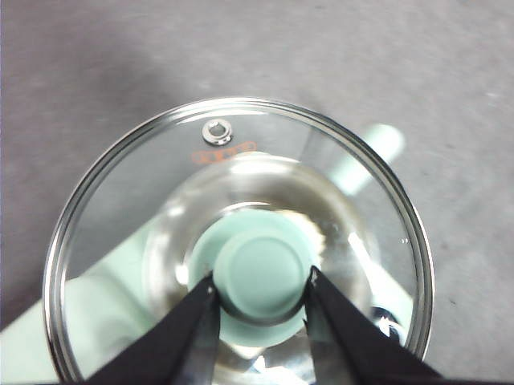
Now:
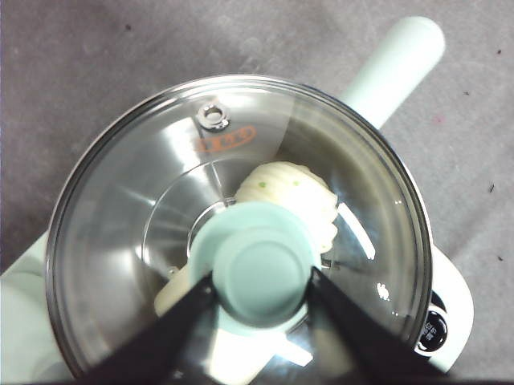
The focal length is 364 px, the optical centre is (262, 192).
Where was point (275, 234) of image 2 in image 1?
moved
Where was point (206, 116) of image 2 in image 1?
moved
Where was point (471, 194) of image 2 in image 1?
[430, 249]
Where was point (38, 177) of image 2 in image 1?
[107, 211]
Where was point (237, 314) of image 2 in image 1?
moved
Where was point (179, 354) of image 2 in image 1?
on the gripper
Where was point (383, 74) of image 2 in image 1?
hidden
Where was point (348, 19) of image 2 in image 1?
[339, 116]
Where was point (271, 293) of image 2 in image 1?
moved
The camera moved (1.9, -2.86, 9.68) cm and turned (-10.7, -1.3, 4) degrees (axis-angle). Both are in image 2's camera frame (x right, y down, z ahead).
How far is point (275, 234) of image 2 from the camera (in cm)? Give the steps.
Same point in image 1: it moved, so can't triangulate
Estimated depth ≈ 11.1 cm
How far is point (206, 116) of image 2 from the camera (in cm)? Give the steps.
Same point in image 1: it moved, so can't triangulate
Estimated depth ≈ 15.9 cm
